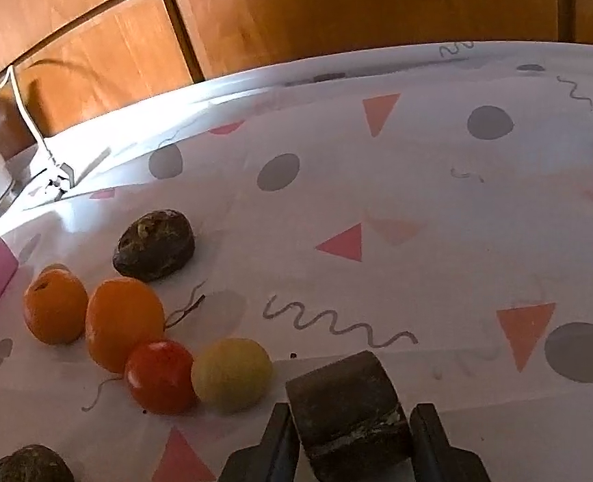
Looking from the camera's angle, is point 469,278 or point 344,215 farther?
point 344,215

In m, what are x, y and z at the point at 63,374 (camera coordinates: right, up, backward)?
(-0.120, -0.061, -0.181)

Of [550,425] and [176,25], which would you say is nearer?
[550,425]

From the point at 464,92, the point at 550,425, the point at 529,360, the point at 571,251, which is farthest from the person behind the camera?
the point at 464,92

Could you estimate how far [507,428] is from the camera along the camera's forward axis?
0.109m

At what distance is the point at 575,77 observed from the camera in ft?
0.747

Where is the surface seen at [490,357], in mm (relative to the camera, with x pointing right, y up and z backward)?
(68, -40, -132)

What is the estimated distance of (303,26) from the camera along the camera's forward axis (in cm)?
38.6

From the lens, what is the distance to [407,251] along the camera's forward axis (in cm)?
18.7

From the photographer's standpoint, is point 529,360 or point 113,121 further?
point 113,121

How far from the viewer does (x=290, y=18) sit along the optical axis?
38.3cm

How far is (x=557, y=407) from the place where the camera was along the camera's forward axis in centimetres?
10.8

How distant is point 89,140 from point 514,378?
0.491 m

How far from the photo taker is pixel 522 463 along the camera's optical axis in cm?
9.9

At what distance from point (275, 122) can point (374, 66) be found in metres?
0.150

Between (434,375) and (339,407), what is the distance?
47 millimetres

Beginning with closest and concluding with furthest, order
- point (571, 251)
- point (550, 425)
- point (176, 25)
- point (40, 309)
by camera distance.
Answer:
point (550, 425) < point (571, 251) < point (40, 309) < point (176, 25)

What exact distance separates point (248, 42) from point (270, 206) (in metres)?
0.249

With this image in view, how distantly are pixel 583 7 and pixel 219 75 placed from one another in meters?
0.385

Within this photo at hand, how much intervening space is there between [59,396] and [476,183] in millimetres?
240

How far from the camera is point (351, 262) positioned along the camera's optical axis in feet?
0.626

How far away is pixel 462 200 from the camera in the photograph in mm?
205

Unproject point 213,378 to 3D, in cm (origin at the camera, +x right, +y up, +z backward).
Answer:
(-2.9, -4.6, -13.7)
